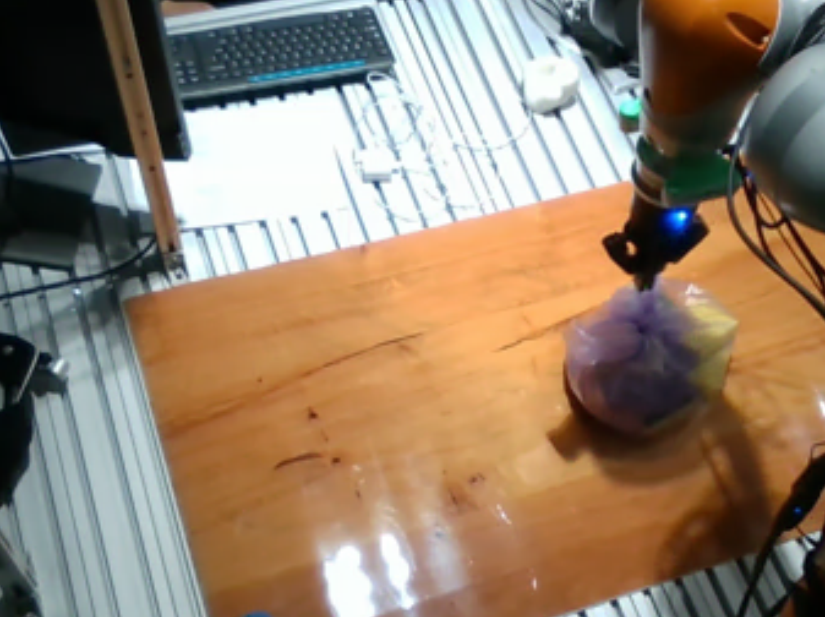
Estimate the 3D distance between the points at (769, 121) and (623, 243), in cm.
37.3
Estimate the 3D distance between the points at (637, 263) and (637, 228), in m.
0.066
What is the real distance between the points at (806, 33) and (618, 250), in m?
0.320
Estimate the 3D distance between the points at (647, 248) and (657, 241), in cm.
1.9
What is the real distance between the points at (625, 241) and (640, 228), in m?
0.026
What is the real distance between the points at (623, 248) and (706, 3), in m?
0.346
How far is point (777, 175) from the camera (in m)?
0.902
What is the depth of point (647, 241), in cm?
126.2
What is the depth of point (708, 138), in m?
1.094
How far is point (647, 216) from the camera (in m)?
1.215
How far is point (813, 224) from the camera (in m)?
0.902
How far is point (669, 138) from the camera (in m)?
1.104
